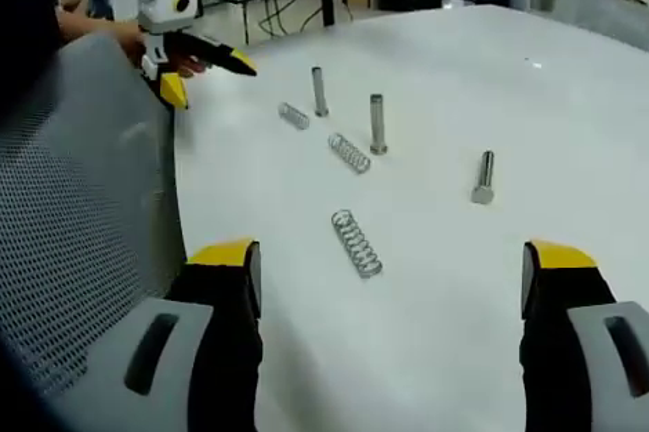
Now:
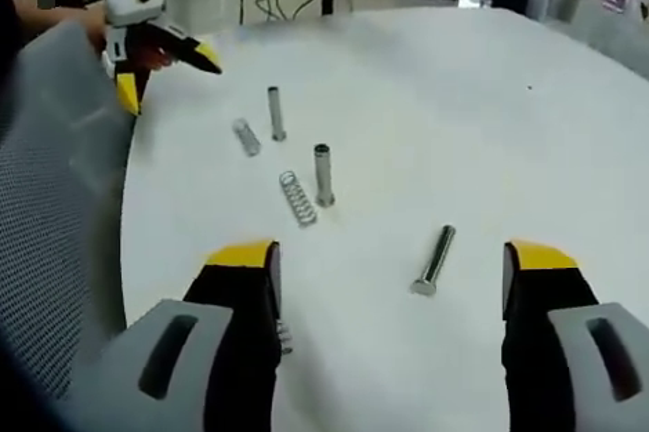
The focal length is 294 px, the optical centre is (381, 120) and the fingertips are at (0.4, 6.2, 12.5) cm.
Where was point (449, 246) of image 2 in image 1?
[492, 164]
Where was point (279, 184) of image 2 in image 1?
[328, 147]
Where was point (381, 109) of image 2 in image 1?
[405, 86]
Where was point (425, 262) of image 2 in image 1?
[476, 179]
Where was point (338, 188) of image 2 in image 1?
[385, 142]
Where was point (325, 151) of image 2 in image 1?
[378, 101]
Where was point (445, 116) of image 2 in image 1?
[461, 85]
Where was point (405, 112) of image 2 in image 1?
[426, 86]
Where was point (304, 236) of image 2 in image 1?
[364, 179]
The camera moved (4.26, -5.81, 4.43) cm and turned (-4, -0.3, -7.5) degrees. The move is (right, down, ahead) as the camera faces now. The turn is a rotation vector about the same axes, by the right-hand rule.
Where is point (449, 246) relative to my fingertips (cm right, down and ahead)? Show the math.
Match in image 1: (492, 164)
Lens distortion: too large to triangulate
Estimated depth ≈ 20.3 cm
Right of the camera ≈ 5.1 cm
Down from the camera ≈ 9.5 cm
From the fingertips = (right, down, depth) - fingertips = (5.1, 9.5, 20.3) - (0.4, 6.2, 12.5) = (4.7, 3.3, 7.8) cm
Between the fingers? no
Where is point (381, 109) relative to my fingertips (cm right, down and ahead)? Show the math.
Match in image 1: (405, 86)
Lens distortion: small
Corrected for the turn = (405, 86) rotated by (4, 0.3, 7.5) degrees = (412, 69)
Disparity in y = 69 - 109 = -40 px
Pixels from centre = 69 - 120 = -51 px
Depth = (focal length × move down - pixels from centre × move ahead) / disparity = (294 × (-5.81) - (-51) × 4.43) / (-40) = (-1708.14 - (-225.93)) / (-40) = -1482.21 / (-40) = 37.1 cm
Right of the camera = (x - centre x) × depth / focal length = (381 - 381) × 37.1 / 294 = 0.0 cm
Down from the camera = (y - centre y) × depth / focal length = (109 - 120) × 37.1 / 294 = -1.4 cm
From the fingertips = (right, down, depth) - fingertips = (0.0, -1.4, 37.1) - (0.4, 6.2, 12.5) = (-0.4, -7.6, 24.6) cm
Between the fingers? no
